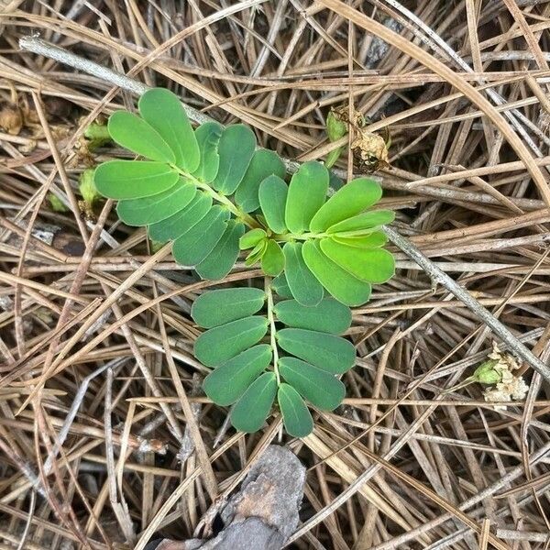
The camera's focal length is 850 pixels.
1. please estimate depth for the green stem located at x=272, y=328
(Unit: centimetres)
That's 12.2 cm.
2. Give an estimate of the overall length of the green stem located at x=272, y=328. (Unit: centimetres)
Roughly 1.6 cm.
